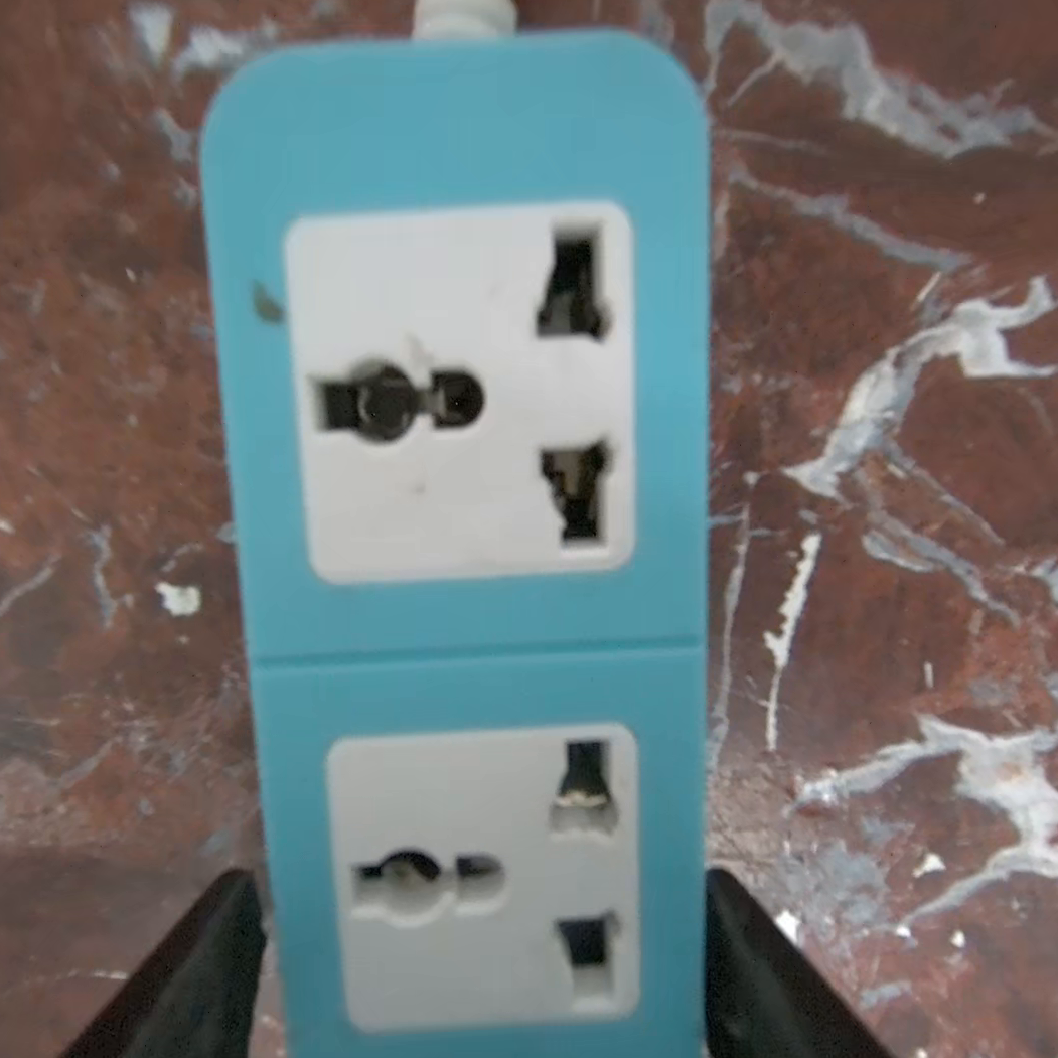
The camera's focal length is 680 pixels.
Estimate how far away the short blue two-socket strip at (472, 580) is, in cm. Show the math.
Actual size ≈ 4.9 cm
Endpoints: (240, 580), (707, 580)
Size in pixels = 707 − 240 = 467 px
Depth = focal length × actual size ÷ size in pixels = 680 × 4.9 ÷ 467 = 7.1 cm
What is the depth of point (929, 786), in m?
0.107
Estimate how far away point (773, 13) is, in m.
0.091
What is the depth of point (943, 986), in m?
0.113
